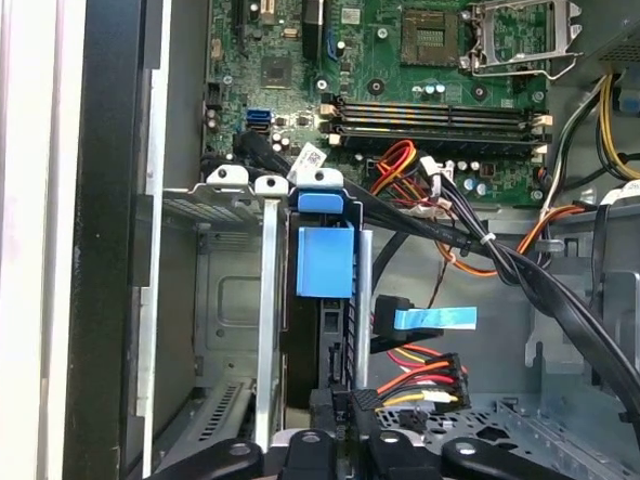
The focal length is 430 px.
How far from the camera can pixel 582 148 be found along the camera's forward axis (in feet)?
1.05

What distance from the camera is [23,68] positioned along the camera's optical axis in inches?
12.37

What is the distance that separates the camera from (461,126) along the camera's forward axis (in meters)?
0.30

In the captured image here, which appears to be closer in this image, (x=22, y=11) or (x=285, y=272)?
(x=285, y=272)

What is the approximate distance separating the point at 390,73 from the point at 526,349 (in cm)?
20.7

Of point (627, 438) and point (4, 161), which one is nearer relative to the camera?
point (627, 438)

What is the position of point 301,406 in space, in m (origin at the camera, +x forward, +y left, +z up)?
(0.163, 0.007, -0.064)

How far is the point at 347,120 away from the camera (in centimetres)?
29.7

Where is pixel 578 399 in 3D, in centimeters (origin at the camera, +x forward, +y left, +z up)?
(27.0, -16.4, -10.1)

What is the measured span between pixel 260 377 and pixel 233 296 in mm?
156

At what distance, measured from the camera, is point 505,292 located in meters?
0.32

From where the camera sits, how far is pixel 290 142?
302 mm

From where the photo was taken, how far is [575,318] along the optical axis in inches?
8.05

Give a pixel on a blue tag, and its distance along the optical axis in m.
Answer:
(404, 319), 0.142 m

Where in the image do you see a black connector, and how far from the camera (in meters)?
(347, 403), 0.155 meters

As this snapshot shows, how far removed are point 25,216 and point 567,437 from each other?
0.40m

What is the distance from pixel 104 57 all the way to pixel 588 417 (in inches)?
12.36

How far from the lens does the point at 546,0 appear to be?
296 mm

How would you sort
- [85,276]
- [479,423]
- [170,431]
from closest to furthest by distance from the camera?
1. [85,276]
2. [170,431]
3. [479,423]
